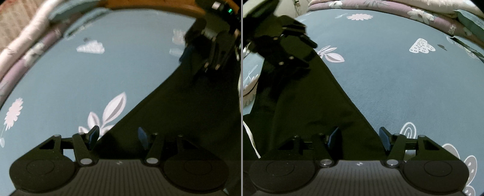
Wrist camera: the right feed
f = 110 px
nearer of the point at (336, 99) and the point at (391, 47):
The point at (336, 99)
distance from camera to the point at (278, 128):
0.14 meters
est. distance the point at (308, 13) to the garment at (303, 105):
1.30 meters
